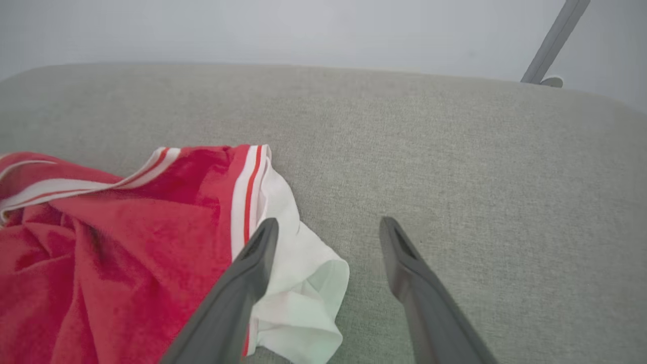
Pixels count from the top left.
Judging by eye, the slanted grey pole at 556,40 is 16 inches from the camera.
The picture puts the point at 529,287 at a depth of 7 inches.
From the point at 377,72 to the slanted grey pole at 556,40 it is 14 inches.
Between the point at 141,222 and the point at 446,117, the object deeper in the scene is the point at 446,117.
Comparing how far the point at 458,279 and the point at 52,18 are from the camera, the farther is the point at 52,18.
